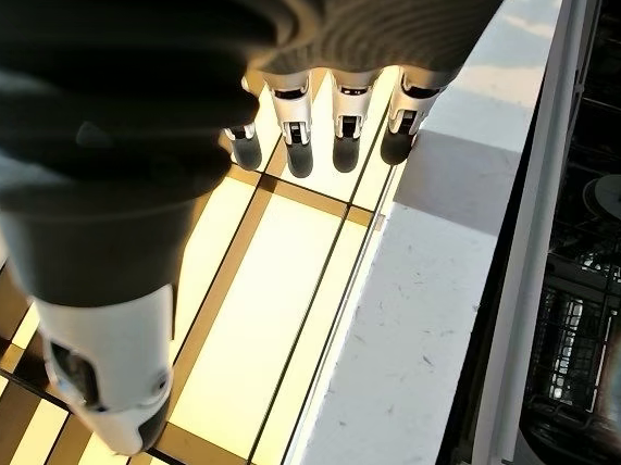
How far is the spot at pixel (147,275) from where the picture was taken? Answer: Somewhere near 6.3 centimetres.
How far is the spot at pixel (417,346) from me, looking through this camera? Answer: The depth is 11.0 centimetres.
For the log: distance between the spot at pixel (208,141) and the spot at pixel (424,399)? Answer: Looks like 9.7 centimetres.
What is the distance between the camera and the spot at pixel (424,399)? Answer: Estimated at 10.6 centimetres.
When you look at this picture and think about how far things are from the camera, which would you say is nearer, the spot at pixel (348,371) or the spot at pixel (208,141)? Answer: Looks like the spot at pixel (208,141).
